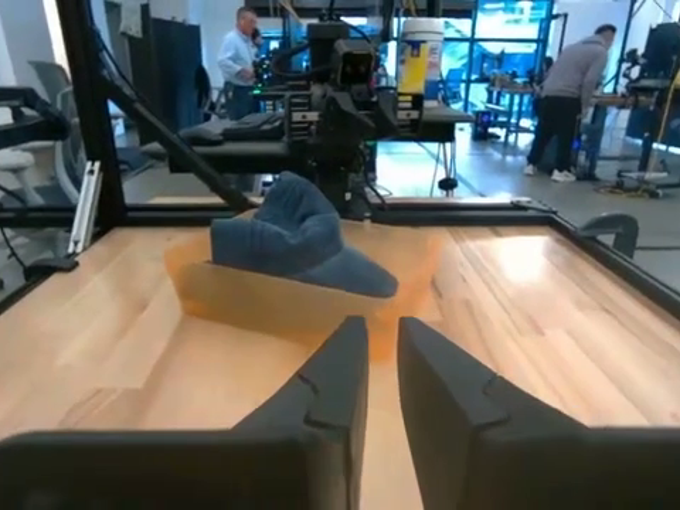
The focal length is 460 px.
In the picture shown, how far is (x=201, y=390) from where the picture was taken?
0.381 m

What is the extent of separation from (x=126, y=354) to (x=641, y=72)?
5.142 meters

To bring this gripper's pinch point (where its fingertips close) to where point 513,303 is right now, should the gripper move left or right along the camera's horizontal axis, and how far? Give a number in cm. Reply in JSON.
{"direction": "right", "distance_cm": 18.7}

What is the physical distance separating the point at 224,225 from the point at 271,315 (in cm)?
9.9

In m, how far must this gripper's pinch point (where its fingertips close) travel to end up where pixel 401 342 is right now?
0.009

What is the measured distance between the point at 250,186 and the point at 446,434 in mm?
1121

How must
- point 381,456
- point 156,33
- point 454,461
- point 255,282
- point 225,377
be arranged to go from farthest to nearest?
1. point 156,33
2. point 255,282
3. point 225,377
4. point 381,456
5. point 454,461

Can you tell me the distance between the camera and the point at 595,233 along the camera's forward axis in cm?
69.6

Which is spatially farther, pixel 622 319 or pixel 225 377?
pixel 622 319

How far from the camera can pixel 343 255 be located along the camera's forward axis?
48.4 cm

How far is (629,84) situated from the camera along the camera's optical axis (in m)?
4.183

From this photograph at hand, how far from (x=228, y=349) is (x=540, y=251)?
0.478 m

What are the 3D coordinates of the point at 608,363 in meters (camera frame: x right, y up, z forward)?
(0.246, -0.099, 0.415)

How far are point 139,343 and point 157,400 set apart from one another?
0.318 ft

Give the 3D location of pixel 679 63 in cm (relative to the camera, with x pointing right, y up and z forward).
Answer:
(293.8, 166.1, 391.1)

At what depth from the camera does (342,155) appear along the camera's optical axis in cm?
72.0

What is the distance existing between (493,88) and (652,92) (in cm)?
145.4

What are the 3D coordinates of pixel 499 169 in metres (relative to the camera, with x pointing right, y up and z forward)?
(1.788, 0.959, 5.130)

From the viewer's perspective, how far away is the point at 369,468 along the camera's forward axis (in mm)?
306

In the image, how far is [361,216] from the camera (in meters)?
0.785

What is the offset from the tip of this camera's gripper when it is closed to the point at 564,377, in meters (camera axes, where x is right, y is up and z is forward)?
(0.185, -0.088, 0.289)

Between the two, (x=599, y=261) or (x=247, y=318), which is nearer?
(x=247, y=318)

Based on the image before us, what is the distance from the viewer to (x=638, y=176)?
4.345m

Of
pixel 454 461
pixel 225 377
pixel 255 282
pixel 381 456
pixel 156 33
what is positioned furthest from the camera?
pixel 156 33

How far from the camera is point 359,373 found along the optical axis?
2.98 inches

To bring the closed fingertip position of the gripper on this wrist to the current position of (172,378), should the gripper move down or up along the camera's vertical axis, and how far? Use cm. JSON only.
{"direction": "down", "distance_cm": 8.8}

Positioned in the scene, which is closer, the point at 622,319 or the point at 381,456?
the point at 381,456
